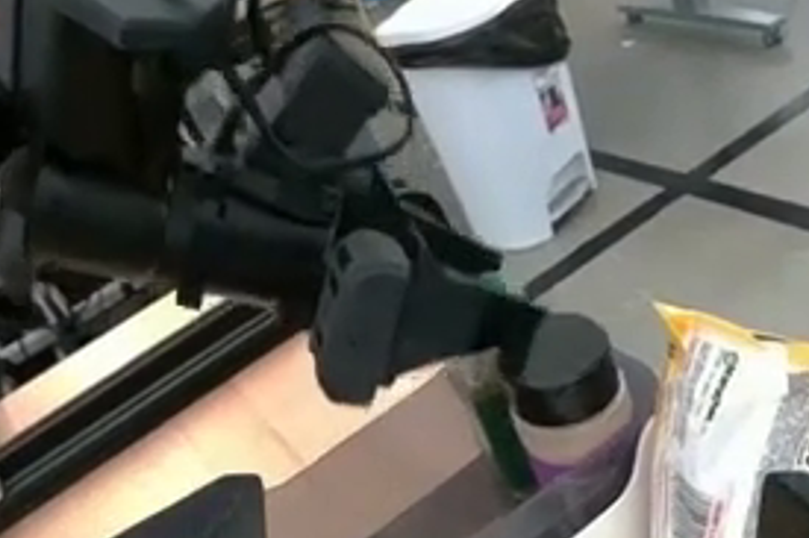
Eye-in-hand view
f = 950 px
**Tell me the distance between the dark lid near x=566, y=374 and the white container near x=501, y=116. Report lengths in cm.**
Around 190.5 centimetres, point to point.

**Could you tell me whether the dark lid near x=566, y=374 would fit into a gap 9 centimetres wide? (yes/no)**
yes

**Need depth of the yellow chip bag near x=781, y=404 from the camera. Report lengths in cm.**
Close to 30.7 centimetres.

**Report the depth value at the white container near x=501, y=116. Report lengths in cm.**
Estimated at 219.2 centimetres.

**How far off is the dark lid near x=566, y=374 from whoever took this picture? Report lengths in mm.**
It's about 372 millimetres away.

